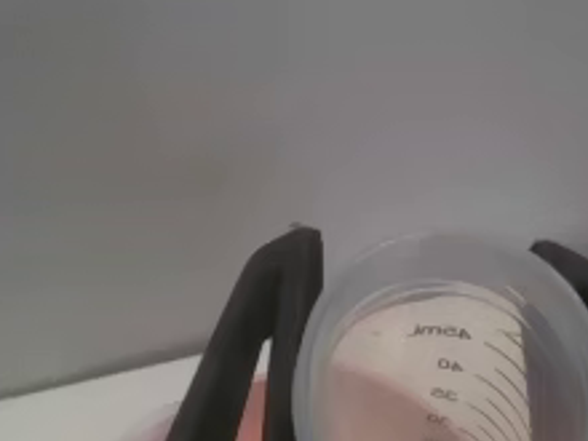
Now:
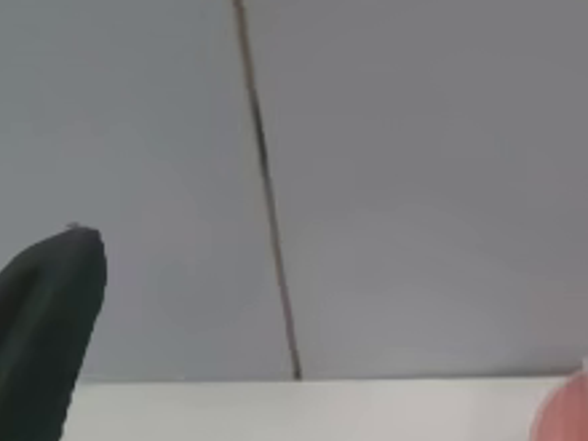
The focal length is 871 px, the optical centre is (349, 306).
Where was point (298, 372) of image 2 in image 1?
out of view
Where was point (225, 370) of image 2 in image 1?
out of view
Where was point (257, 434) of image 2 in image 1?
out of view
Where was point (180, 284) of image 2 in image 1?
out of view
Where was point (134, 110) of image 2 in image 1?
out of view
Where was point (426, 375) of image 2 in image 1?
[15, 391]
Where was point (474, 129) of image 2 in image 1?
out of view
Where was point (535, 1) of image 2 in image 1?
out of view
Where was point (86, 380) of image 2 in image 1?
out of view
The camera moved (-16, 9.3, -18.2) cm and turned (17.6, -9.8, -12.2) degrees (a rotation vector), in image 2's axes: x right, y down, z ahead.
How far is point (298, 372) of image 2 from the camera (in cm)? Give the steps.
Match in image 1: out of view, so can't triangulate
Depth ≈ 59.7 cm
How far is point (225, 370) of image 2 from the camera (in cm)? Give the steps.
Match in image 1: out of view, so can't triangulate
Depth ≈ 59.8 cm
